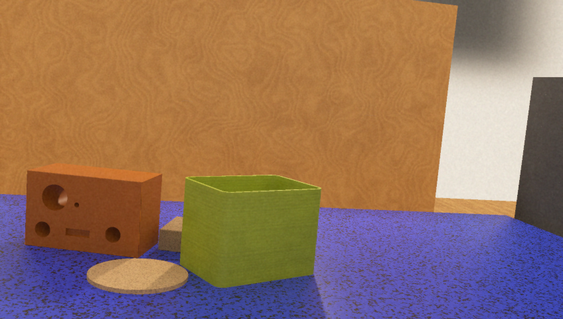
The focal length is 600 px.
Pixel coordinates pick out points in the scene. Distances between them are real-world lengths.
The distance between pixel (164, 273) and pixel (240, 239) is 8.1 cm.
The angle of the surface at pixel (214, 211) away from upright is 0 degrees.
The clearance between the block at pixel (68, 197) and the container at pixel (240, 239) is 4.5 cm.
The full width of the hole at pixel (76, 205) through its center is 0.5 cm.
